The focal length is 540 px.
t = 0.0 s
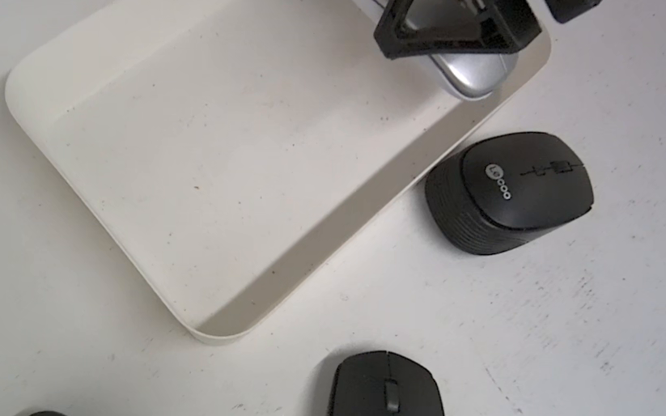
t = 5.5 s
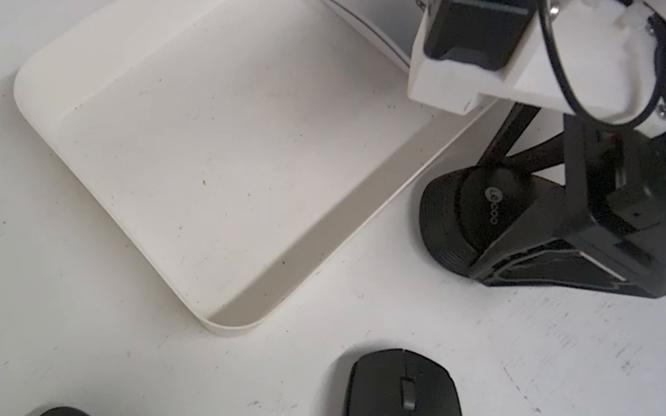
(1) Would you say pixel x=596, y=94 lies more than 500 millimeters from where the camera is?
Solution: no
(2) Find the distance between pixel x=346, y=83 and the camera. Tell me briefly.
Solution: 360 millimeters.
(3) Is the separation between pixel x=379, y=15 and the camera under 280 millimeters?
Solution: no
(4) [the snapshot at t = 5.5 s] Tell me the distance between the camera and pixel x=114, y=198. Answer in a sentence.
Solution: That's 299 millimeters.
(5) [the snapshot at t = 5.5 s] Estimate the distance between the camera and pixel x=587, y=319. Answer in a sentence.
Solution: The camera is 322 millimeters from pixel x=587, y=319.
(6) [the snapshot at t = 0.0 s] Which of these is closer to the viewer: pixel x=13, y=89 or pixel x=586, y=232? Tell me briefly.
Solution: Pixel x=13, y=89, it seems.
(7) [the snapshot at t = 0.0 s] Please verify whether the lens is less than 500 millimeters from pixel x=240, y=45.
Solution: yes
